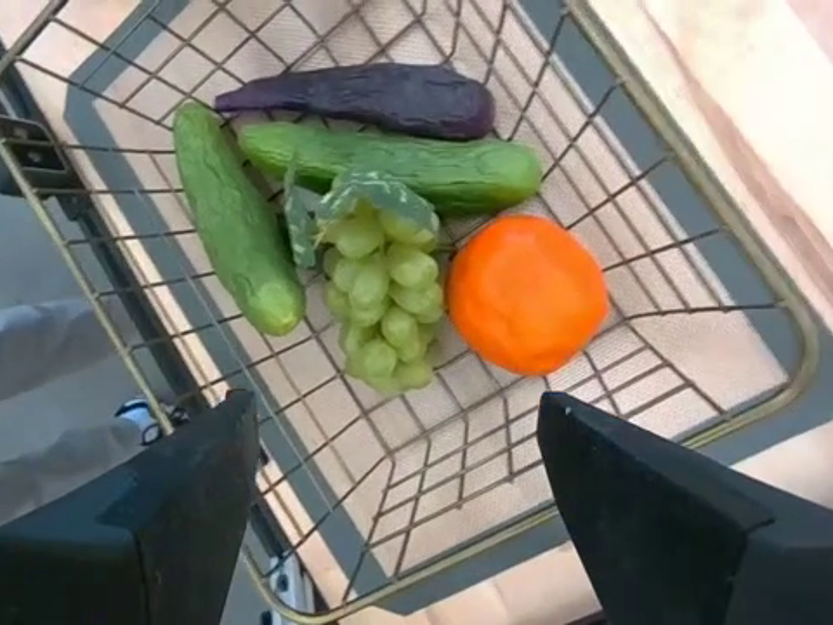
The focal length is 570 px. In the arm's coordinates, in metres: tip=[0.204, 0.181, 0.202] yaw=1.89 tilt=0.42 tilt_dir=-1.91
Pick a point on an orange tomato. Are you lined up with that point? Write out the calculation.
Orange tomato: at (526, 297)
Spot straight below the gripper: (493, 326)
Error right in the image ≈ 0.014 m
Error up in the image ≈ 0.013 m
Image right, in the arm's axes = (cos(yaw), sin(yaw)) = (cos(1.89), sin(1.89)) = (-0.314, 0.949)
Image up, in the arm's axes = (-sin(yaw), cos(yaw)) = (-0.949, -0.314)
Move = error right * image right + error up * image up = 0.014 * (-0.314, 0.949) + 0.013 * (-0.949, -0.314) = (-0.017, 0.009) m
Goal = tip + move = (0.204, 0.181) + (-0.017, 0.009) = (0.187, 0.190) m
Distance to move = sqrt((-0.017)^2 + 0.009^2) = 0.019 m
Lined up (within 0.02 m)? 0.019 < 0.02, so yes
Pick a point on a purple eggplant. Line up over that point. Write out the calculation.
Purple eggplant: at (358, 99)
Spot straight below the gripper: (493, 326)
Error right in the image ≈ -0.075 m
Error up in the image ≈ 0.112 m
Image right, in the arm's axes = (cos(yaw), sin(yaw)) = (cos(1.89), sin(1.89)) = (-0.314, 0.949)
Image up, in the arm's axes = (-sin(yaw), cos(yaw)) = (-0.949, -0.314)
Move = error right * image right + error up * image up = -0.075 * (-0.314, 0.949) + 0.112 * (-0.949, -0.314) = (-0.083, -0.106) m
Goal = tip + move = (0.204, 0.181) + (-0.083, -0.106) = (0.121, 0.075) m
Distance to move = sqrt((-0.083)^2 + (-0.106)^2) = 0.135 m
Lined up before moving (within 0.02 m)? 0.135 >= 0.02, so no
